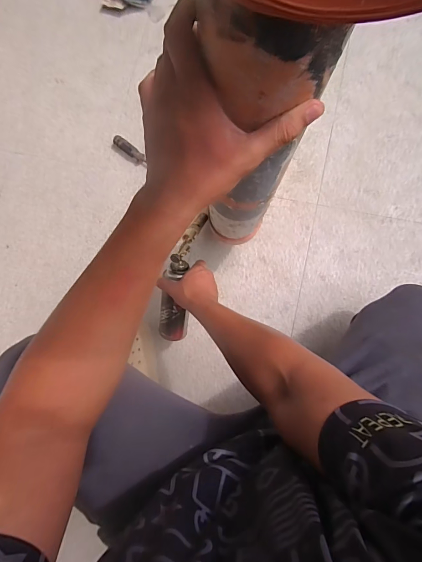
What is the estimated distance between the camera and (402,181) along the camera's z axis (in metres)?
0.869

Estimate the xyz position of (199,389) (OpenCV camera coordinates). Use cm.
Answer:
(-2.9, 27.3, 83.6)

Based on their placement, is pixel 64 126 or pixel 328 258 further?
pixel 64 126

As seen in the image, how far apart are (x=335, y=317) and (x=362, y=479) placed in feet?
2.061

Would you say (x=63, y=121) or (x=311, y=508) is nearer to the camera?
(x=311, y=508)

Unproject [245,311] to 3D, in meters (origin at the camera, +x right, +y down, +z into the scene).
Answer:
(0.089, 0.079, 0.855)

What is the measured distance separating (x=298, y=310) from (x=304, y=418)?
0.542 meters

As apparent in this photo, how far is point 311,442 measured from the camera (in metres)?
0.291

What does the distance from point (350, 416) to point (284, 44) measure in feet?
0.892

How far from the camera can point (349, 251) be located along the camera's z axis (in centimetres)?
85.0

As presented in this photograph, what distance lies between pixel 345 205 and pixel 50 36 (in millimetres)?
1054

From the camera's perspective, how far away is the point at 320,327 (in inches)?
32.44

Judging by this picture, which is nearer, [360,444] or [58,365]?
[360,444]

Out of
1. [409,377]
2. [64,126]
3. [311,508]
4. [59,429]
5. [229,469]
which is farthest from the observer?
[64,126]

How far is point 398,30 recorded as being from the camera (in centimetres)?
92.9

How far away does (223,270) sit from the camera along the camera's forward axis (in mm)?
875

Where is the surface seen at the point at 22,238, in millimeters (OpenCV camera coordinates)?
(-536, -121, 942)

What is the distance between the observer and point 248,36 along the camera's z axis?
192 mm

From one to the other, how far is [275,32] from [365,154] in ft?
2.688

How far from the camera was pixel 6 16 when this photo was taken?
1.085 m

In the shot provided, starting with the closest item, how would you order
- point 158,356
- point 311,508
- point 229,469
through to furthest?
1. point 311,508
2. point 229,469
3. point 158,356

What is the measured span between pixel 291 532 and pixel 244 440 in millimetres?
190

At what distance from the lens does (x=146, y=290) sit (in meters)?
0.303
